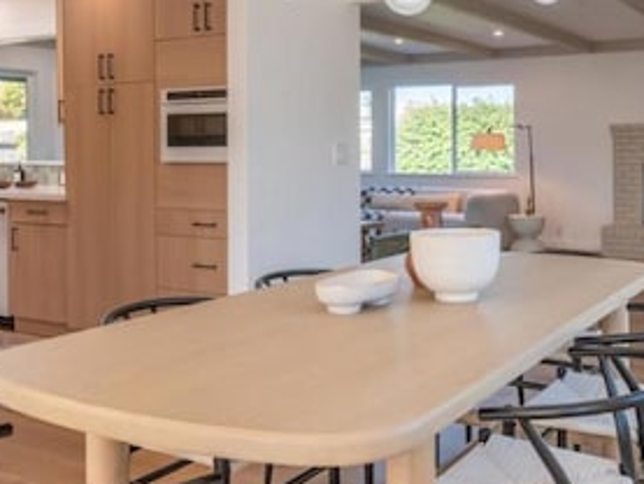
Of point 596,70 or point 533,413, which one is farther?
point 596,70

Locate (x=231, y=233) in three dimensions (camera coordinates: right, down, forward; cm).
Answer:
(-42, -5, 402)

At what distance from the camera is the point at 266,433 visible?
114cm

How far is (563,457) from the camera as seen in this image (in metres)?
1.82

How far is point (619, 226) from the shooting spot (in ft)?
28.5

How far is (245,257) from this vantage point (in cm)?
397

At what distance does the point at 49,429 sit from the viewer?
3622mm

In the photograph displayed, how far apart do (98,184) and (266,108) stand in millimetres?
1209

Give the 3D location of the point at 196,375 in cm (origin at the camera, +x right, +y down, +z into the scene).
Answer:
(-20, 22, 143)

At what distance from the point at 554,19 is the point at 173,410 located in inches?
270

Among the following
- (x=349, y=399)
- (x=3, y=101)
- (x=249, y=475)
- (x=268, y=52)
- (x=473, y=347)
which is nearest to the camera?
(x=349, y=399)

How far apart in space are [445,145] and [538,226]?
2180 mm

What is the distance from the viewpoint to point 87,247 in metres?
4.75

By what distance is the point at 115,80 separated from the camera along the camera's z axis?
4.56 meters

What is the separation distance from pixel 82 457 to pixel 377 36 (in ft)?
19.2

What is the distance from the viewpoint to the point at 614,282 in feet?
7.28

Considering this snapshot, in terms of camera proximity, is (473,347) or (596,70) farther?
(596,70)

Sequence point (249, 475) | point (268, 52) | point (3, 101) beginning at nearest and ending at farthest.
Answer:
point (249, 475) < point (268, 52) < point (3, 101)

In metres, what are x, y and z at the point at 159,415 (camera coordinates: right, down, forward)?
(-0.23, 0.24, 1.23)

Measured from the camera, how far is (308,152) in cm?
426

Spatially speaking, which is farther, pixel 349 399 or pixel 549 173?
pixel 549 173

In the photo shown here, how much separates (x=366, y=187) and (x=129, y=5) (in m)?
6.53

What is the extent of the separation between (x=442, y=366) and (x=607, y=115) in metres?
8.15
